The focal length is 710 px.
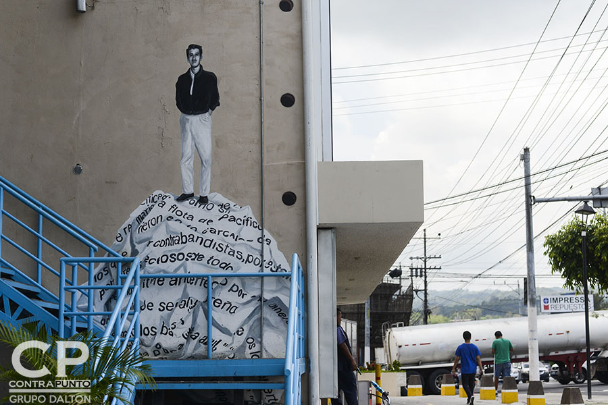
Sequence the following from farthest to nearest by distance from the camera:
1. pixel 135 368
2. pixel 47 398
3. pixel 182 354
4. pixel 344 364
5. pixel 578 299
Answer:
pixel 578 299 > pixel 344 364 > pixel 182 354 > pixel 135 368 > pixel 47 398

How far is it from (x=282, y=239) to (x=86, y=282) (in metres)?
2.57

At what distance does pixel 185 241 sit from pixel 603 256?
48.1 ft

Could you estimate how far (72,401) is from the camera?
5273 millimetres

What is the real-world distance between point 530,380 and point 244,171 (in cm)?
1317

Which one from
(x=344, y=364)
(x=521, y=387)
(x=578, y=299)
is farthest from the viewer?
(x=578, y=299)

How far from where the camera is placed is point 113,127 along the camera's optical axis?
369 inches

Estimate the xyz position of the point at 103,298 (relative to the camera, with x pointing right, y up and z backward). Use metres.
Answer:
(-2.58, -1.24, -9.17)

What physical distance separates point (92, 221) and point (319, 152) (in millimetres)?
3476

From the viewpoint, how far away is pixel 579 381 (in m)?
32.8

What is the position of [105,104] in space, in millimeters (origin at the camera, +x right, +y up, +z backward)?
(-2616, 1297, -9422)

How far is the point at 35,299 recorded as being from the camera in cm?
811

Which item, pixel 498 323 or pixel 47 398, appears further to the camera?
pixel 498 323

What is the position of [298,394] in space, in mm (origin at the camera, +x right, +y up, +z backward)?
(-64, -2126, -7898)

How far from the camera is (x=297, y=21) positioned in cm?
957

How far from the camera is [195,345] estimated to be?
8.90 meters

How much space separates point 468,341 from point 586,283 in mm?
5612

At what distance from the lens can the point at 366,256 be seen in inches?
521

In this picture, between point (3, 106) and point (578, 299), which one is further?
point (578, 299)

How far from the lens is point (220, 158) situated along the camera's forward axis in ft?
30.7

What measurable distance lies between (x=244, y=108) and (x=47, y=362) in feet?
15.6

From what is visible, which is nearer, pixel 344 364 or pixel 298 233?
pixel 298 233

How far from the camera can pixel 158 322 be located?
8.98m
